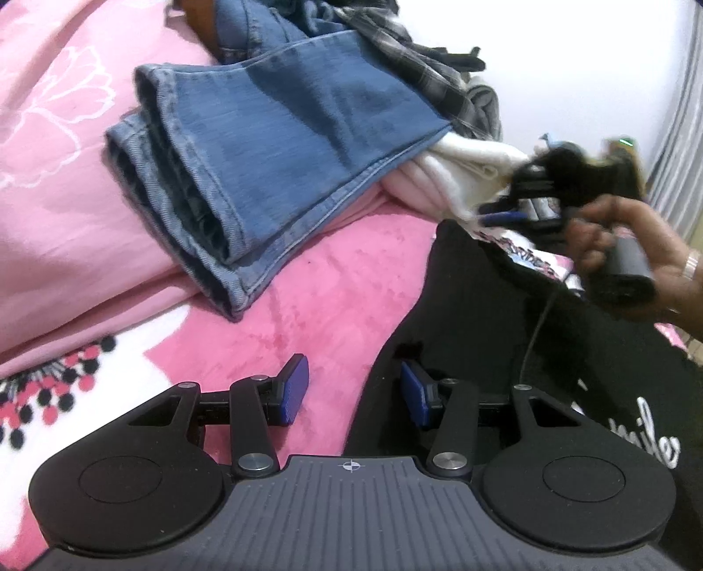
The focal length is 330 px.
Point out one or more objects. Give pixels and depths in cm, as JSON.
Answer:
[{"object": "plaid shirt", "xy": [418, 66], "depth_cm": 27.8}, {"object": "black T-shirt", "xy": [505, 330], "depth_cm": 21.7}, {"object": "white sweater", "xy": [447, 175], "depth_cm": 33.5}, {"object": "pink blanket", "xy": [333, 307], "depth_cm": 19.8}]

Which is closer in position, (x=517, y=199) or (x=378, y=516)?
(x=378, y=516)

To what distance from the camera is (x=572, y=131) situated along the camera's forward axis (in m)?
1.196

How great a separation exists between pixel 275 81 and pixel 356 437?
0.797 feet

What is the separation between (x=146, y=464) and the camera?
0.052 meters

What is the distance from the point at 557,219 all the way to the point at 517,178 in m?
0.054

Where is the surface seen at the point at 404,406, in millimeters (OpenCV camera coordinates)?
(24, 53, 143)

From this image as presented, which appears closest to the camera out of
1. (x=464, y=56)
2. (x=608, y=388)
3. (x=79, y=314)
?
(x=79, y=314)

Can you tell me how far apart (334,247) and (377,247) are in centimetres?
4.2

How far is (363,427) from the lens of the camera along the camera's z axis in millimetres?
131

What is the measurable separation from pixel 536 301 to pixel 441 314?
0.122m

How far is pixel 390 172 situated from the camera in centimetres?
32.8

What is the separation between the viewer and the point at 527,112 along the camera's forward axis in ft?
3.992

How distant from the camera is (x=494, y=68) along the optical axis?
114.8 cm

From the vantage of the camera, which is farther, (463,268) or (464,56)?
(464,56)

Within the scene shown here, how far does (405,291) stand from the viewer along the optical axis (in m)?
0.231

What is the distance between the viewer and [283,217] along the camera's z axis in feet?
0.666

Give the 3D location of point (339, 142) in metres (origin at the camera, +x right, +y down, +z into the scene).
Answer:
(-0.010, -0.121, 0.253)
